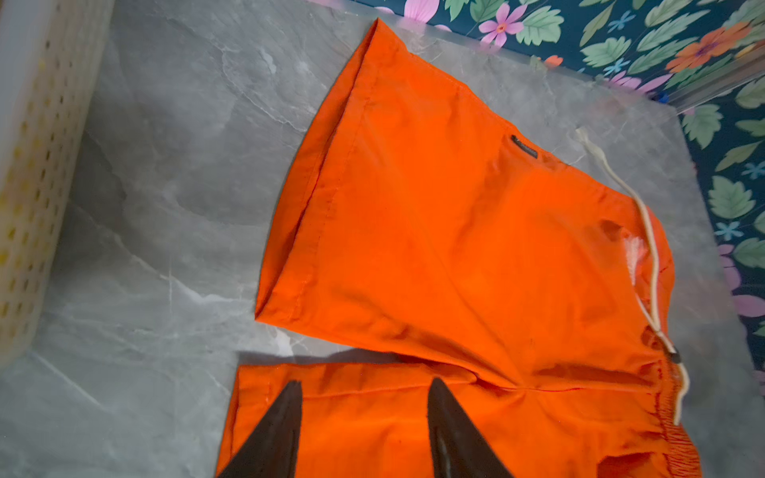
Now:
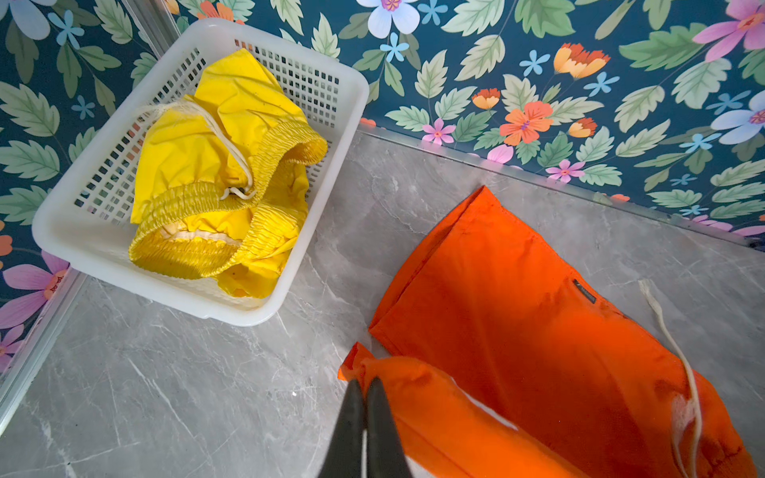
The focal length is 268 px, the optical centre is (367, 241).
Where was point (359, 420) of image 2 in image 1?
on the gripper
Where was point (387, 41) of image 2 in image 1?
out of view
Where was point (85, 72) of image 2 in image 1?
out of view
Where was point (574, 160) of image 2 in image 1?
[514, 4]
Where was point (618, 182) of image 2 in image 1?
[557, 36]
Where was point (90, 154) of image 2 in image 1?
out of view
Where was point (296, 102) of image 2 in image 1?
out of view
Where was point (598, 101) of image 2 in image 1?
out of view
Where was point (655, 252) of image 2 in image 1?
[594, 119]
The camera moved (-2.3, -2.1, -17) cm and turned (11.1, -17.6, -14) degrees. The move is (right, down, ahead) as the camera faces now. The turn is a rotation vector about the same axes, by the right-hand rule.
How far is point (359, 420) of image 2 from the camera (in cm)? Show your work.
Same point in image 1: it moves with the camera, so can't triangulate
Depth by eye ≈ 7.3 cm
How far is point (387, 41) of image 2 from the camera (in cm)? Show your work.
Same point in image 1: out of view, so can't triangulate
Depth by eye ≈ 37.4 cm
